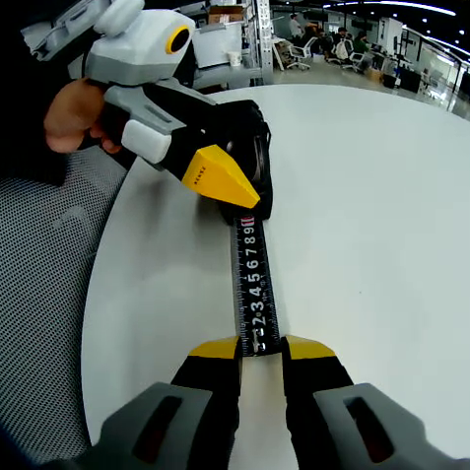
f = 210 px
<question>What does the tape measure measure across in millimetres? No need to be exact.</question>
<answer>22 mm</answer>
